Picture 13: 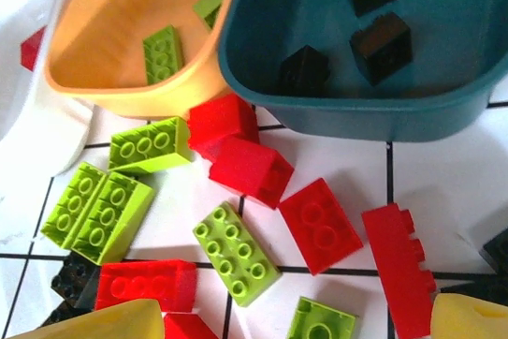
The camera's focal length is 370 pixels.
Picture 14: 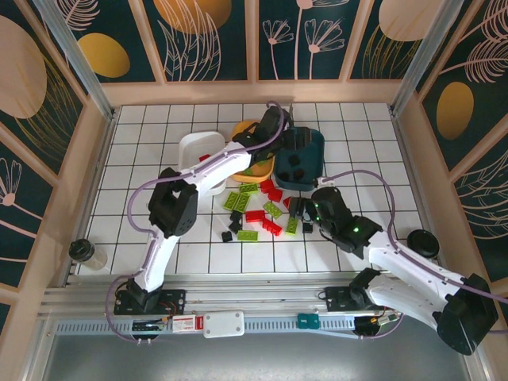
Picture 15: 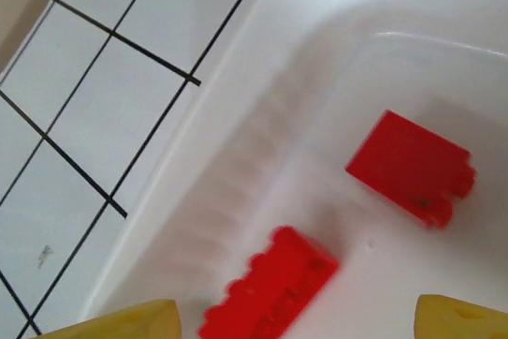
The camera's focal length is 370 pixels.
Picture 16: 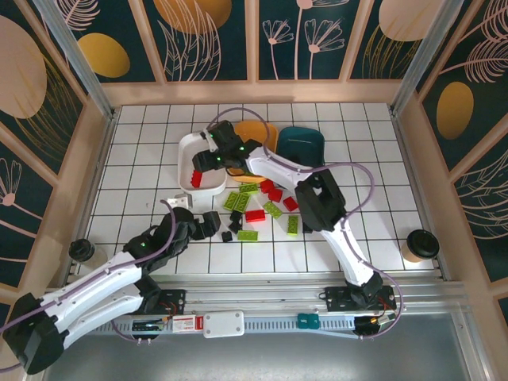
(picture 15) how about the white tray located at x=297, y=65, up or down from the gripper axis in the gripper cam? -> up
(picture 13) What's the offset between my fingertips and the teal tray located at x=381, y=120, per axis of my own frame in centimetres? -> right 4.6 / up 1.6 / forward 11.4
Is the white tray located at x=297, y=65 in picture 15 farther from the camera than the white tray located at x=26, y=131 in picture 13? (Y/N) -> N.
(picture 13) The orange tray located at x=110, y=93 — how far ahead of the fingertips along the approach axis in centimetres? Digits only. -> 17.4
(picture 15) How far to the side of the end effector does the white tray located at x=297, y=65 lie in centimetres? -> right 0.3
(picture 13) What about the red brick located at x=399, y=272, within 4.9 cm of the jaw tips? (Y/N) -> N.
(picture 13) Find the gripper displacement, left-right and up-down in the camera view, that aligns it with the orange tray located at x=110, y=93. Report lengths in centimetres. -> left 11.9 / up 1.6
